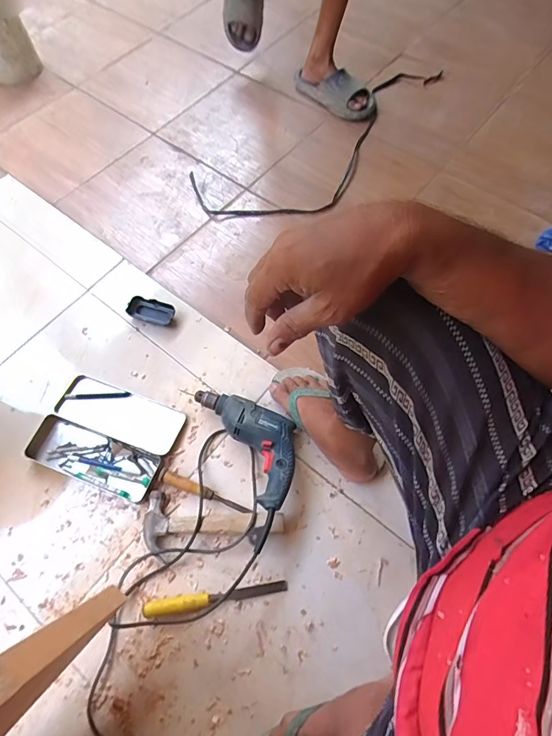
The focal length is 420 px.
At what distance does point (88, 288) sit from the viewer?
1.015 meters

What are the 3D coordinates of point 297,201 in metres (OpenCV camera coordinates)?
(0.060, -0.460, 1.162)

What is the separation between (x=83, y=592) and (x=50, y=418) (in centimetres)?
33.4

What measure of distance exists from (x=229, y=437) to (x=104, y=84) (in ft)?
4.721

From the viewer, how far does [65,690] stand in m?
0.667

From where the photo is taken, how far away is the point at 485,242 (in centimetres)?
32.0

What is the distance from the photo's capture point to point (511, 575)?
0.311 m

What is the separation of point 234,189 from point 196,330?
52.1 cm

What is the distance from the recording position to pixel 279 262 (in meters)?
0.304

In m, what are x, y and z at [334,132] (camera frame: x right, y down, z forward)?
(0.180, -0.728, 1.301)

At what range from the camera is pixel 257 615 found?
70.9 cm

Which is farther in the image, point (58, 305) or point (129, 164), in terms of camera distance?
point (129, 164)

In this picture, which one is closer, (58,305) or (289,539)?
(289,539)

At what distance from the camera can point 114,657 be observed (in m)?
0.688

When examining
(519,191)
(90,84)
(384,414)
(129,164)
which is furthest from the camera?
(90,84)

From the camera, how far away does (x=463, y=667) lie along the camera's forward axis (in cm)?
30.2

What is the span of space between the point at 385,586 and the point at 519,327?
561mm

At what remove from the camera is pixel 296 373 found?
87.4 cm

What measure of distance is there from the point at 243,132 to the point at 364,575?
130.7 centimetres

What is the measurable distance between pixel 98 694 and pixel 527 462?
72.4 cm

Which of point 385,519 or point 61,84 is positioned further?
point 61,84

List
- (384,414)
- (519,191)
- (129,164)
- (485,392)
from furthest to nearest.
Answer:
(129,164)
(519,191)
(384,414)
(485,392)

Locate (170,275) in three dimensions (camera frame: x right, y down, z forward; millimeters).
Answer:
(-273, -240, 1089)
